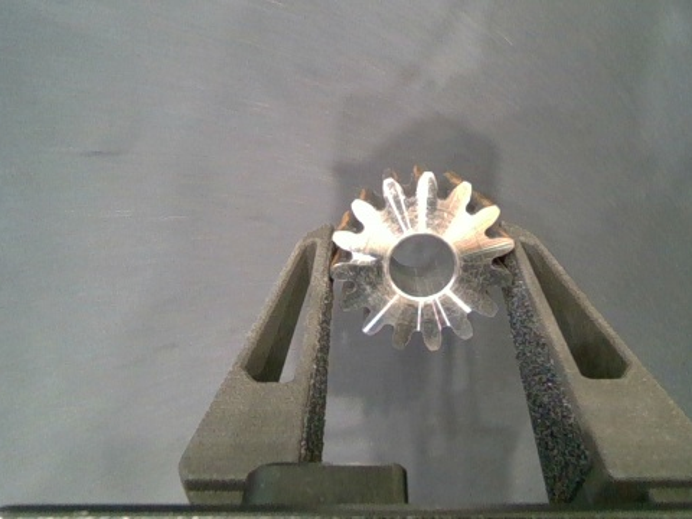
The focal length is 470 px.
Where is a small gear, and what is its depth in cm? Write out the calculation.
Pixel: (385, 265)
Endpoints: (340, 250), (505, 269)
Apparent span = √((505 − 340)² + (269 − 250)²) = 166 px
True span ≈ 3.7 cm
Distance = focal length × true span ÷ apparent span = 470 × 3.7 ÷ 166 = 10.5 cm
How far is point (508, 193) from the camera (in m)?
0.170
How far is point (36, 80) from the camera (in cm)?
17.5
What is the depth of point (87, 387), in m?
0.199
